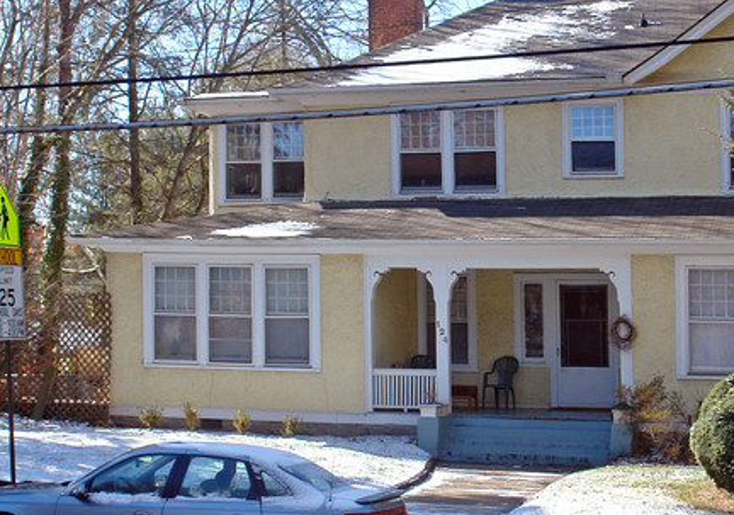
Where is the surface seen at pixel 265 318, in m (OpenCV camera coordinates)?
(-1.59, 0.96, 21.20)

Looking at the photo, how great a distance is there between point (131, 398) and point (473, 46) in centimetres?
842

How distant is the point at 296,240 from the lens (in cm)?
2043

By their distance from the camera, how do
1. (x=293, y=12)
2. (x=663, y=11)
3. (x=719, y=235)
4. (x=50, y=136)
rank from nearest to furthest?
(x=719, y=235) < (x=663, y=11) < (x=50, y=136) < (x=293, y=12)

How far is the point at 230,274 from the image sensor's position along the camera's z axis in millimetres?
21506

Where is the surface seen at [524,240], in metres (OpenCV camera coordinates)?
(2.31, -0.25, 18.97)

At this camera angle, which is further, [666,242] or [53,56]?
[53,56]

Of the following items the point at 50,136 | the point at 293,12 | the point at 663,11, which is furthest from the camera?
the point at 293,12

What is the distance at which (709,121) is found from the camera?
20.2 meters

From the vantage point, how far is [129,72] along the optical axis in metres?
34.5

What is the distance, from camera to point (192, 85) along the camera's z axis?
34707 millimetres

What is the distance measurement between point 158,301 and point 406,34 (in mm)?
7942

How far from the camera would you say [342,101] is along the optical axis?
72.8ft

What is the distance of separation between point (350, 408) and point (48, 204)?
1677cm

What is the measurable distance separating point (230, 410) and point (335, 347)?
2.08 metres

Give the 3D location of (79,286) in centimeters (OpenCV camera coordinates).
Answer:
(-813, 78, 3830)

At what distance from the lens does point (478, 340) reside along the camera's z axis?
21887 millimetres

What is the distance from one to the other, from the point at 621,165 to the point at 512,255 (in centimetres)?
287

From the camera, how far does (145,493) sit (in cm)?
1202

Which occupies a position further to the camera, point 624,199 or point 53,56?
point 53,56

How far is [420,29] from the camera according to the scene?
26143 millimetres

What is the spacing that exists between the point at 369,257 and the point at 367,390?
2.07m

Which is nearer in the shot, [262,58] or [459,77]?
[459,77]
